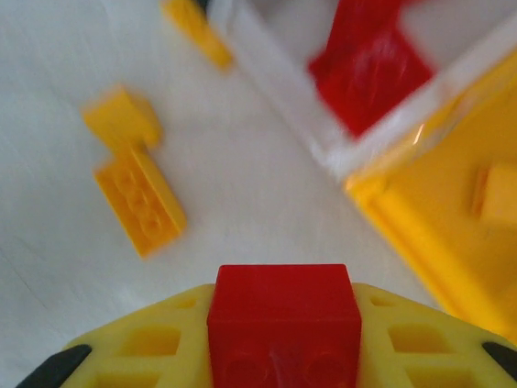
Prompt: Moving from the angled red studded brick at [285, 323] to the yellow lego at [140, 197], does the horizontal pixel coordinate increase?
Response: No

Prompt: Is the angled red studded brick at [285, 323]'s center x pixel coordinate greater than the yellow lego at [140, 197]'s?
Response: Yes

